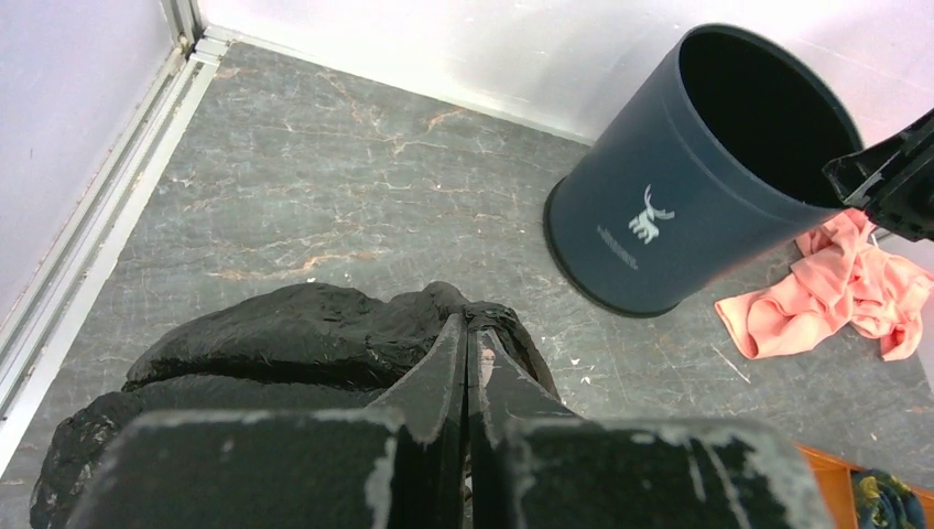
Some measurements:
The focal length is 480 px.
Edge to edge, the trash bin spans 20 cm.
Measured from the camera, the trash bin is 44 cm away.
